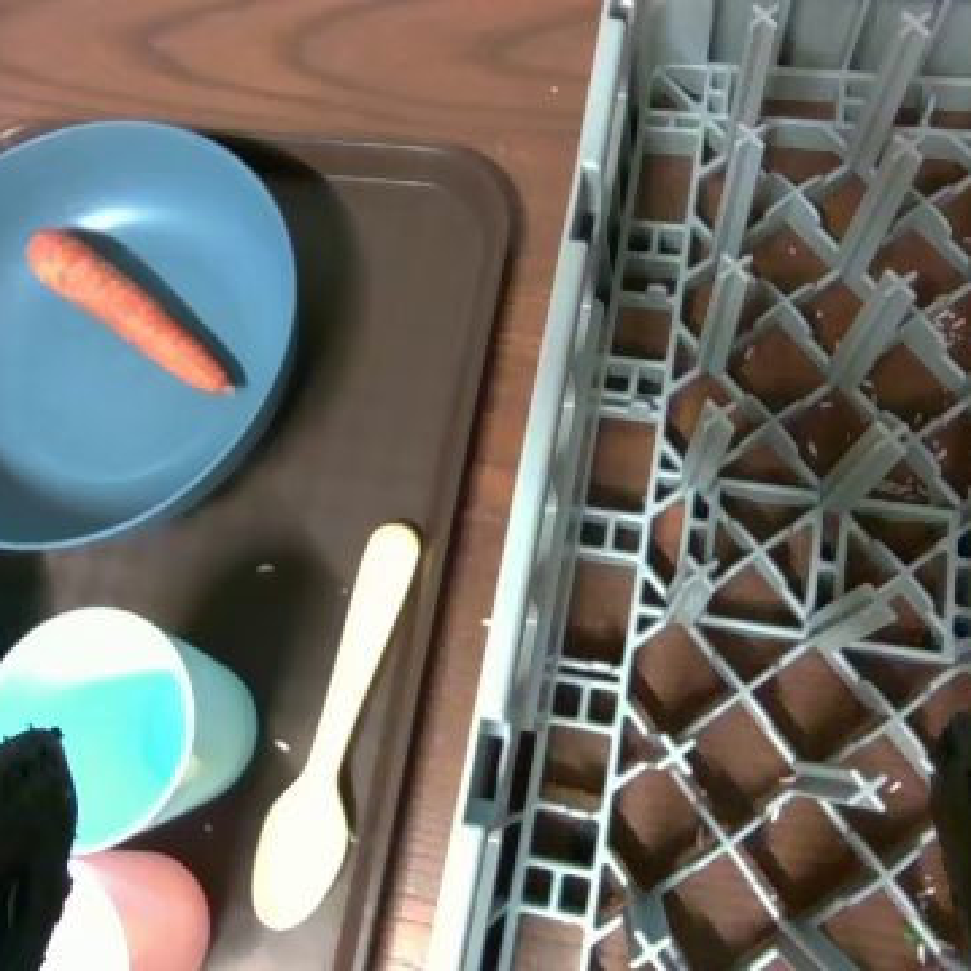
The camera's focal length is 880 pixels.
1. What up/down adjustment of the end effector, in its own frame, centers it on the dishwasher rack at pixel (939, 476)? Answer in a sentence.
The TCP, moving up or down in gripper coordinates to center on the dishwasher rack at pixel (939, 476), needs to go 68 millimetres down.
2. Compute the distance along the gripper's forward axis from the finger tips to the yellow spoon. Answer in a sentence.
Projected onto the approach axis, the distance from the fingertips to the yellow spoon comes to 178 millimetres.
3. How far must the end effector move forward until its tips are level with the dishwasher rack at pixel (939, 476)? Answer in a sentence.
The gripper's remaining advance to be level with the dishwasher rack is 239 millimetres.
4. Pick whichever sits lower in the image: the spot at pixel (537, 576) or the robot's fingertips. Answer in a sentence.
The robot's fingertips are lower in the image.
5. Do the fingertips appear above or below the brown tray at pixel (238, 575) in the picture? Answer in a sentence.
The fingertips appear below the brown tray at pixel (238, 575) in the picture.
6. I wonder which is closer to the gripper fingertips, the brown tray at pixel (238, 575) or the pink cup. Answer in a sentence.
Of the brown tray and the pink cup, the fingers are closer to the pink cup.
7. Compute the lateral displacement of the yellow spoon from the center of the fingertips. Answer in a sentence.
The off-center distance of the yellow spoon from the gripper centerline is 71 millimetres left.
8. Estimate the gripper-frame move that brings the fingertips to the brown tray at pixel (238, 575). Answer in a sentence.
The hand-frame displacement from the fingertips to the brown tray at pixel (238, 575) is 108 millimetres left, 123 millimetres down and 255 millimetres forward.
